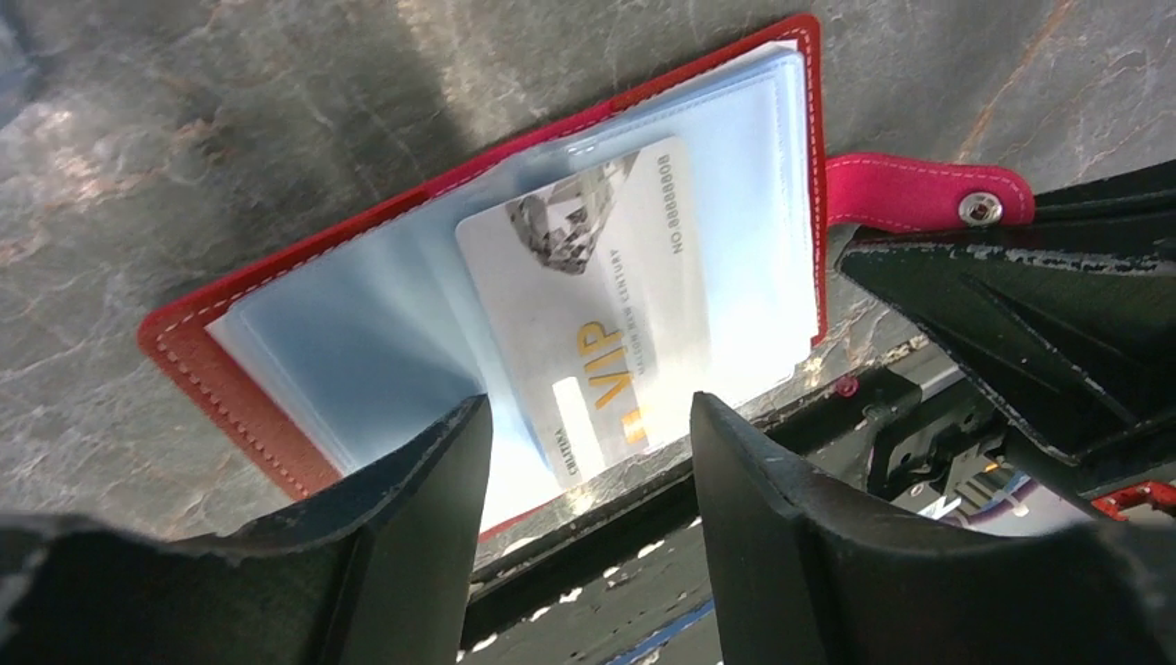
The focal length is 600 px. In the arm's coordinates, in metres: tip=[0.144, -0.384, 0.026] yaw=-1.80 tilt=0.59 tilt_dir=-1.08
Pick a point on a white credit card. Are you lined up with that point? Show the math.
White credit card: pixel (581, 252)
Going straight down, the gripper lands at: (577, 394)
Error right in the image ~ 0.001 m
Error up in the image ~ 0.039 m
Image right, in the arm's axes = (cos(yaw), sin(yaw)) = (cos(-1.80), sin(-1.80)) = (-0.227, -0.974)
Image up, in the arm's axes = (-sin(yaw), cos(yaw)) = (0.974, -0.227)
Move = error right * image right + error up * image up = 0.001 * (-0.227, -0.974) + 0.039 * (0.974, -0.227) = (0.038, -0.010) m
Target = tip + move = (0.144, -0.384) + (0.038, -0.010) = (0.182, -0.394) m
Distance to move = sqrt(0.038**2 + (-0.010)**2) = 0.039 m
Lined up (within 0.02 m)? 0.039 >= 0.02, so no
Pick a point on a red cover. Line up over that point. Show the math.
Red cover: pixel (182, 347)
Going straight down, the gripper lands at: (577, 394)
Error right in the image ~ -0.080 m
Error up in the image ~ 0.031 m
Image right, in the arm's axes = (cos(yaw), sin(yaw)) = (cos(-1.80), sin(-1.80)) = (-0.227, -0.974)
Image up, in the arm's axes = (-sin(yaw), cos(yaw)) = (0.974, -0.227)
Move = error right * image right + error up * image up = -0.080 * (-0.227, -0.974) + 0.031 * (0.974, -0.227) = (0.048, 0.071) m
Target = tip + move = (0.144, -0.384) + (0.048, 0.071) = (0.192, -0.313) m
Distance to move = sqrt(0.048**2 + 0.071**2) = 0.086 m
Lined up to begin with (within 0.02 m)? 0.086 >= 0.02, so no
